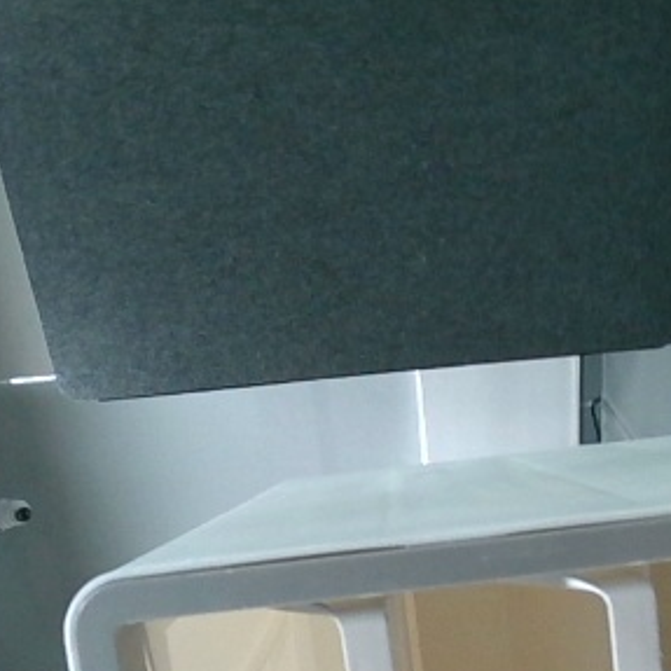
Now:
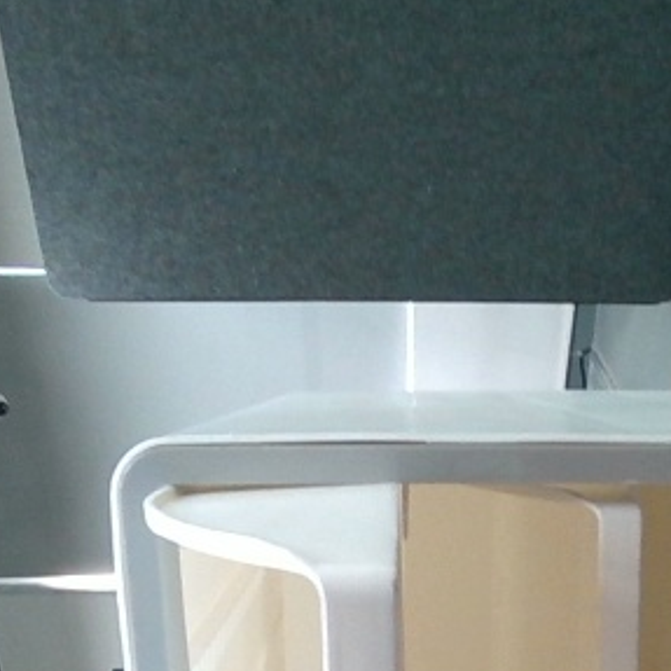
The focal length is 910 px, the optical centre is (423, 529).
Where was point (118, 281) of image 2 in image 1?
[127, 379]
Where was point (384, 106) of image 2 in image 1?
[371, 184]
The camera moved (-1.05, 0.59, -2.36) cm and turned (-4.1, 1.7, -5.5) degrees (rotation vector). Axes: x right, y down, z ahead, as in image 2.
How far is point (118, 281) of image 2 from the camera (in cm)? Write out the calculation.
In image 1: (127, 379)
Lens distortion: small
With the camera's turn undone = (127, 379) rotated by (4.1, -1.7, 5.5) degrees = (111, 279)
Disparity in x = 111 - 118 = -7 px, too small to triangulate
Estimated depth ~ 268.2 cm
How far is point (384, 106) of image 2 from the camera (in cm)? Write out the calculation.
In image 1: (371, 184)
Lens distortion: small
With the camera's turn undone = (371, 184) rotated by (4.1, -1.7, 5.5) degrees = (379, 102)
Disparity in x = 379 - 384 = -5 px, too small to triangulate
Estimated depth ~ 244.5 cm
